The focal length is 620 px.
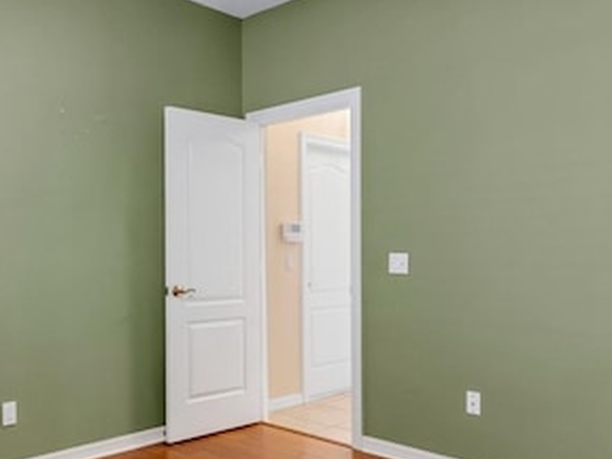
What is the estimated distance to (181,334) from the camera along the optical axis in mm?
3907

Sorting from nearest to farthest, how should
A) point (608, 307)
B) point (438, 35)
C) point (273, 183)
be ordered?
point (608, 307) → point (438, 35) → point (273, 183)

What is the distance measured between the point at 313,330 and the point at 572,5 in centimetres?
300

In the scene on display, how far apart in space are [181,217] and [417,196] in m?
1.46

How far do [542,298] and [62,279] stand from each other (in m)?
2.54

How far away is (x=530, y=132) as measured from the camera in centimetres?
336

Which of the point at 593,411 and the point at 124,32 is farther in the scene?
the point at 124,32

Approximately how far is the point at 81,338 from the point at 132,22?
78.6 inches

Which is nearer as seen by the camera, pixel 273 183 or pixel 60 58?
pixel 60 58

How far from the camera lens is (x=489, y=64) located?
11.5 feet

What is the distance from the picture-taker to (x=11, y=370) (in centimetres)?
313

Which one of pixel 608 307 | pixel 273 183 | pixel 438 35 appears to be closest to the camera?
pixel 608 307

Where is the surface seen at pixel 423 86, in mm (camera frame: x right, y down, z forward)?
(638, -810, 3714)

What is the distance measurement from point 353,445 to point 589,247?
175cm

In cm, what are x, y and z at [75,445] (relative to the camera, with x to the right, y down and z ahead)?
(-134, 125, 341)

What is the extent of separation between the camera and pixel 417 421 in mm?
3658

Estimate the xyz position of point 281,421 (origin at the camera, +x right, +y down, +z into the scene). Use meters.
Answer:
(-0.20, 1.39, 4.50)

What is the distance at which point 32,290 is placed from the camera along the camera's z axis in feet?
10.6

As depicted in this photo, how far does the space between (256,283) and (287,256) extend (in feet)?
2.10

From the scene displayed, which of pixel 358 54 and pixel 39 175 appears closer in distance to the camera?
pixel 39 175

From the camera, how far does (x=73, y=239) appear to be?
3.46 metres

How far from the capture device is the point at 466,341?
351 centimetres

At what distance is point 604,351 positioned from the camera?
311 cm
